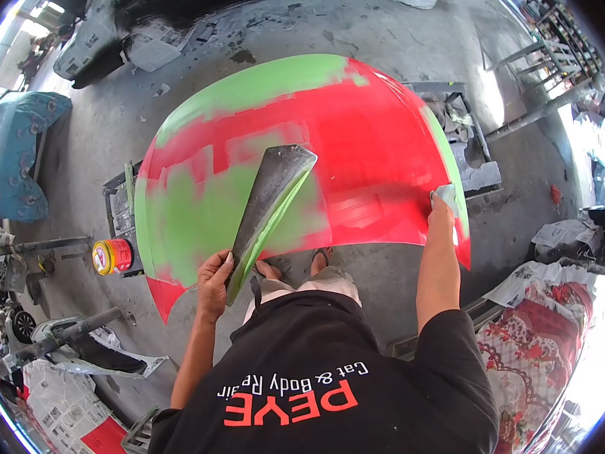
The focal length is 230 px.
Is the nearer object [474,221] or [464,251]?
[464,251]

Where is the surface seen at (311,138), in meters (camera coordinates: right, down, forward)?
(0.028, -0.255, 0.637)

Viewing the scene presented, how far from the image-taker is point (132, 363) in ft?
4.316

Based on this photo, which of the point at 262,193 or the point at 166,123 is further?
the point at 166,123

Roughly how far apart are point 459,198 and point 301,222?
57.5cm

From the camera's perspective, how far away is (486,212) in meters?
1.359

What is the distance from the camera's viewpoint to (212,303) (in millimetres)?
383

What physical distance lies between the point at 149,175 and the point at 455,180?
3.647ft

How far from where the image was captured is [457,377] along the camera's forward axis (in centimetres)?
18.1

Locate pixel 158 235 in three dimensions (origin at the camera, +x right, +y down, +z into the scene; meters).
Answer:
(-0.530, 0.028, 0.744)

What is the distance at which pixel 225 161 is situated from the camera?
0.661 metres

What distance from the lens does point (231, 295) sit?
17.53 inches

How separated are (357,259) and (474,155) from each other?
118.2 centimetres

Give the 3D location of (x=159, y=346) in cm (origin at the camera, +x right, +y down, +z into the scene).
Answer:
(-134.1, 112.1, 167.3)

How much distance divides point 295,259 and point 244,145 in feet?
3.111

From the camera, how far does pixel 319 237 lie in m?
0.673

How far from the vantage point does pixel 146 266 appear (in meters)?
0.806

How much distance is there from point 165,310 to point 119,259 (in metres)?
0.302

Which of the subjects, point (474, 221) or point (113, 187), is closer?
point (113, 187)

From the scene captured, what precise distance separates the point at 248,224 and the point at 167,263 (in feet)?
1.794

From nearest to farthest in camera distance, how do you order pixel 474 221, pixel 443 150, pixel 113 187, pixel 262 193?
1. pixel 262 193
2. pixel 443 150
3. pixel 113 187
4. pixel 474 221

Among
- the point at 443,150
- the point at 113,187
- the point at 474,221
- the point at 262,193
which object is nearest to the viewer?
the point at 262,193

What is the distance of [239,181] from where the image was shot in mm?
672
